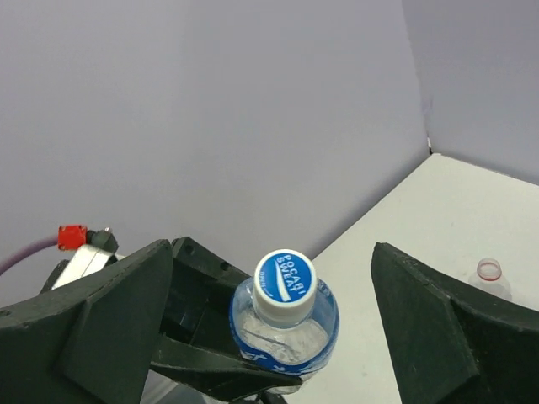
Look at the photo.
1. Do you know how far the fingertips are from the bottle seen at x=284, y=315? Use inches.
1.6 inches.
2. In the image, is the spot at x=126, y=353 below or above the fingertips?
Below.
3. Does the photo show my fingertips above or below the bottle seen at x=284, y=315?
Above.
